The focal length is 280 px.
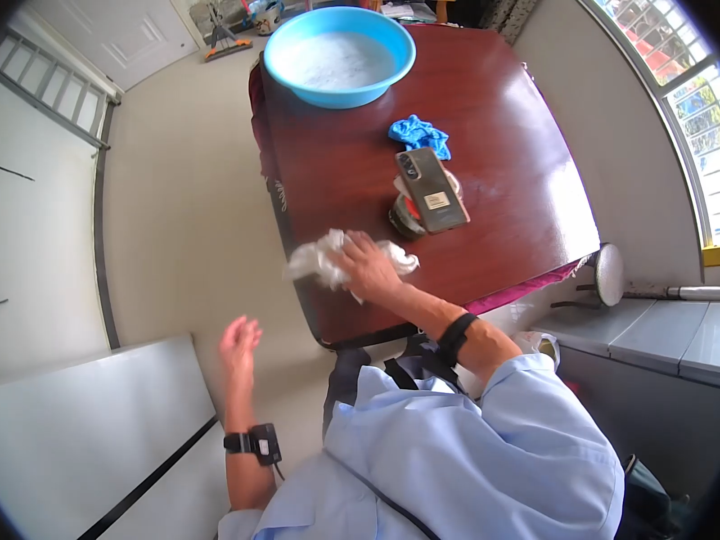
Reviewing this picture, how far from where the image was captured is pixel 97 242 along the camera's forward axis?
117.0cm

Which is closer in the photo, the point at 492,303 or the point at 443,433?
the point at 443,433

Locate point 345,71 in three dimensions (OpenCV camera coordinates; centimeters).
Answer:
(-3.2, -48.7, 54.9)

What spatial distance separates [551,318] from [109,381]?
2.103 meters

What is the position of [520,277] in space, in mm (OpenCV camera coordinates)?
(392, 19, 593)

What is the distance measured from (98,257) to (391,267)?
1844 mm

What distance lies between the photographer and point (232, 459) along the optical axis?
1.087ft

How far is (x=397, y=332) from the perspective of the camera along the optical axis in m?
0.615

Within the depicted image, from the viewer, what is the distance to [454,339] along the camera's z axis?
0.393 m

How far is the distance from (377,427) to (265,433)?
18.2 centimetres

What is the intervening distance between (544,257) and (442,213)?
38.8cm

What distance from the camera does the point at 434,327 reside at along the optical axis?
0.425 metres

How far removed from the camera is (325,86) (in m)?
0.539

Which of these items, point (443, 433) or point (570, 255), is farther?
point (570, 255)

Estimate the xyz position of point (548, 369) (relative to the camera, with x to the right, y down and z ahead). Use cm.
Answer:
(22.4, 11.7, 25.5)

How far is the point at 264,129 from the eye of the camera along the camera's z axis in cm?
59.9

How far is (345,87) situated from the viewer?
0.545 meters

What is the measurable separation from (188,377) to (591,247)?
1.693 m

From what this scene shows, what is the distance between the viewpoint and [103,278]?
1.170m

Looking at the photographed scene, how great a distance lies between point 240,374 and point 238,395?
37 millimetres
